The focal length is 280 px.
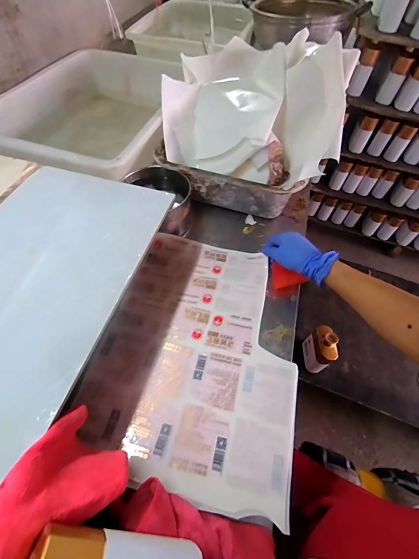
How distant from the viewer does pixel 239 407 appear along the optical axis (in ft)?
1.26

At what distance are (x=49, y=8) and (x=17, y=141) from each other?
0.43 meters

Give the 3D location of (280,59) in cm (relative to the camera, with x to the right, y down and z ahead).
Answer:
(15.8, -48.7, 61.4)

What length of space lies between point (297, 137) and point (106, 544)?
0.66m

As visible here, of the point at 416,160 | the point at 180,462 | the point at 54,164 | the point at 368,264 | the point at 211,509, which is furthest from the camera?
the point at 368,264

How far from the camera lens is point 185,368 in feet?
1.38

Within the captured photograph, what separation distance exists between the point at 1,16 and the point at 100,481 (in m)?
0.85

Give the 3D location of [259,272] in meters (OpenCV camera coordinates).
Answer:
(0.093, -0.014, 0.510)

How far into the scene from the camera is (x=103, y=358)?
42.1 centimetres

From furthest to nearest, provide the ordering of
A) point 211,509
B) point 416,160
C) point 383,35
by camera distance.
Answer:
point 416,160, point 383,35, point 211,509

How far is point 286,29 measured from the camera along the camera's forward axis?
86.9cm

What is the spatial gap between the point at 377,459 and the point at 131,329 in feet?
3.20

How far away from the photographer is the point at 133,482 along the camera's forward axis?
329 mm

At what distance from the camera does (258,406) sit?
38.5 centimetres

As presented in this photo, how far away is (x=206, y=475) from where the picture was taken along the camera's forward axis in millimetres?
342

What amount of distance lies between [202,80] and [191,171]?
0.29 m

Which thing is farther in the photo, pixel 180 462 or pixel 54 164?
pixel 54 164

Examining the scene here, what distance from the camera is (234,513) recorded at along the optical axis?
31.7 centimetres

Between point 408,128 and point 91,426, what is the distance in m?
1.28

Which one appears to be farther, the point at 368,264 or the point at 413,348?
the point at 368,264

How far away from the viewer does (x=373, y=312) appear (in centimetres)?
38.2

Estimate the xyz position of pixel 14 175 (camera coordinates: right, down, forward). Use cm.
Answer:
(-31.6, -16.8, 44.9)

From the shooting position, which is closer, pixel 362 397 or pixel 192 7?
pixel 362 397
